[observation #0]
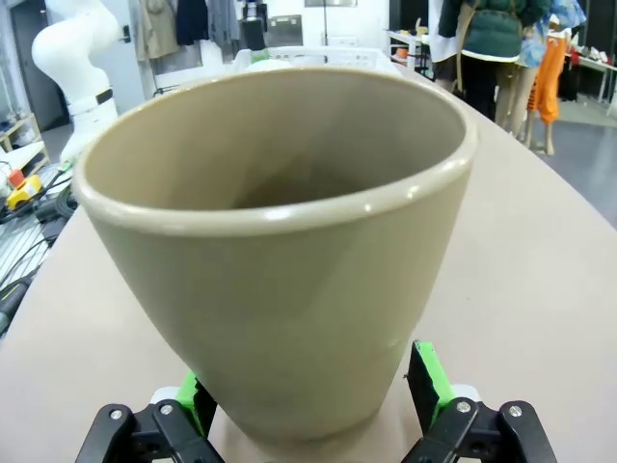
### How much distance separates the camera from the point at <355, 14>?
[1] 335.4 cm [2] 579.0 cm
1

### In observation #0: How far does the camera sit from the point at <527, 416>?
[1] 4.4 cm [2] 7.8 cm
2

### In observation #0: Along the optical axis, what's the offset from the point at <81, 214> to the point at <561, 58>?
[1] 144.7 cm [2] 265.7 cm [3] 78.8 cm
1

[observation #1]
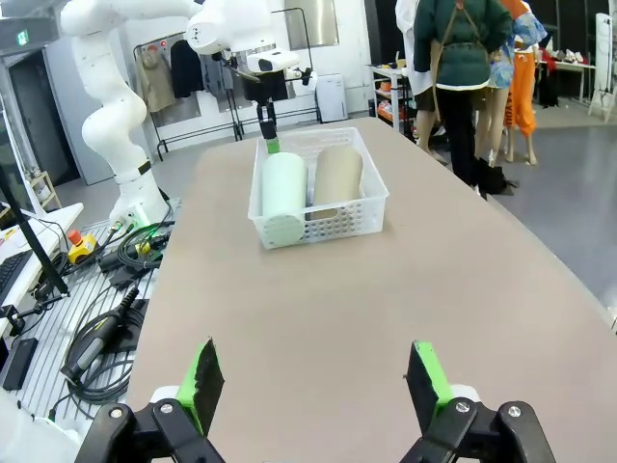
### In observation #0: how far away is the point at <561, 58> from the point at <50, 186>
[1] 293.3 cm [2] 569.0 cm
1

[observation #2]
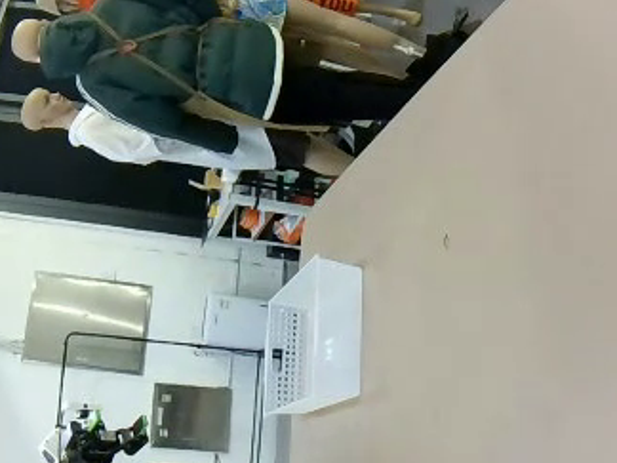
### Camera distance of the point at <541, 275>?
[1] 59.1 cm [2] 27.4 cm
1

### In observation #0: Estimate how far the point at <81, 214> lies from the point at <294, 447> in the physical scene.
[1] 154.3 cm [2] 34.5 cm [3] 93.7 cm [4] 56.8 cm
2

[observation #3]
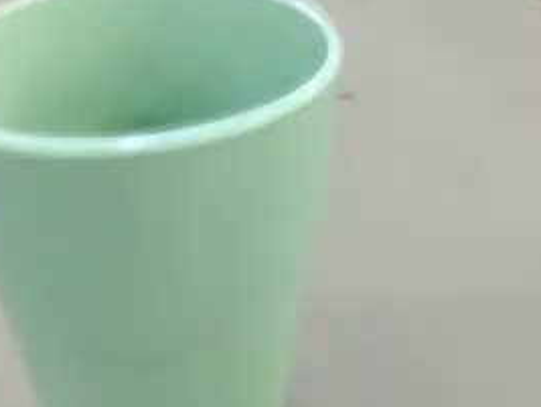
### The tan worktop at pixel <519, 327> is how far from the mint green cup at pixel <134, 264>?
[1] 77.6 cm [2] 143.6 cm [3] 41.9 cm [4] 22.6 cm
4

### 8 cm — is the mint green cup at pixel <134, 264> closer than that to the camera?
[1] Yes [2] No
2

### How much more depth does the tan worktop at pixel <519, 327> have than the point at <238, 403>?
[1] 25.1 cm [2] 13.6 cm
2

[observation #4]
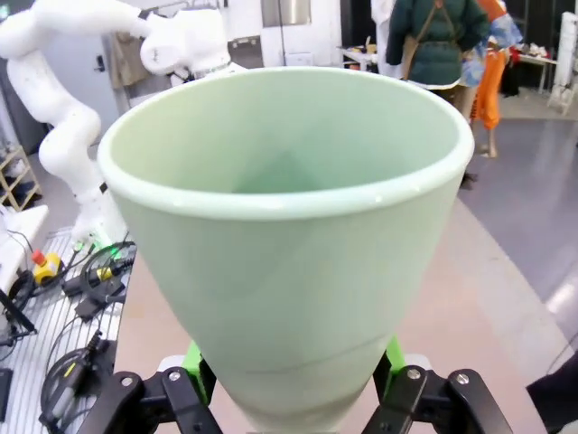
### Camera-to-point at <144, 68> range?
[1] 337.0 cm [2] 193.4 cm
1

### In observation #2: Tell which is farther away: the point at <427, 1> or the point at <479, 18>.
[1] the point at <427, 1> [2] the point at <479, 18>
1

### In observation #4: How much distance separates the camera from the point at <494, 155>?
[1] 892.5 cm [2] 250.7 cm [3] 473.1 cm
2

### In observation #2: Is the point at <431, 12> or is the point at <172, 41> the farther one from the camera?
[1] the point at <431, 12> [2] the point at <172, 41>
1

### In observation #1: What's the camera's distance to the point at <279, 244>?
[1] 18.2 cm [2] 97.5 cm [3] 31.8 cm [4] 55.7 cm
4

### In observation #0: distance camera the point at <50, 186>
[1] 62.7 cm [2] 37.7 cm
1

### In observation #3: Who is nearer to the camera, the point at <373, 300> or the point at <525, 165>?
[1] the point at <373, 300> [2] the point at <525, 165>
1

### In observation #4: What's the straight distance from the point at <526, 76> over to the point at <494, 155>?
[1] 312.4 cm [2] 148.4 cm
1

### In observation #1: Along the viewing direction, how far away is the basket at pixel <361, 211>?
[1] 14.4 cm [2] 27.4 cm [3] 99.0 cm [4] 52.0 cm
4

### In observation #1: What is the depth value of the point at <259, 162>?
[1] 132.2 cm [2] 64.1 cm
2

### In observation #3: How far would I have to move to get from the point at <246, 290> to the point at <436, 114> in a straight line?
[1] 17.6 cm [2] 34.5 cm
2

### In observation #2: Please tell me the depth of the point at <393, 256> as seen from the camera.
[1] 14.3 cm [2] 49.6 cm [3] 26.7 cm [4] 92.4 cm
4

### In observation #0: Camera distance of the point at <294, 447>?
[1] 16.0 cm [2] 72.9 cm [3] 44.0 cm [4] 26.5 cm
1

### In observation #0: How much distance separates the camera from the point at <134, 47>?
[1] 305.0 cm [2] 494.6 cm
1

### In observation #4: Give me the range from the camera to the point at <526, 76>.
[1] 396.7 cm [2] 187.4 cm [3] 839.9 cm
1

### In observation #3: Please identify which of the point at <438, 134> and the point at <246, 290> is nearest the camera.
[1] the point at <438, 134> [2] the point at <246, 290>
2

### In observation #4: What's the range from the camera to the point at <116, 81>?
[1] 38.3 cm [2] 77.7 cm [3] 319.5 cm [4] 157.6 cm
3

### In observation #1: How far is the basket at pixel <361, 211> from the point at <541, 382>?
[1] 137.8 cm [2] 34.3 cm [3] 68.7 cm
2

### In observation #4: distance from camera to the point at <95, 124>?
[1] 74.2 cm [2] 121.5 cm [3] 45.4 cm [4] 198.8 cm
1

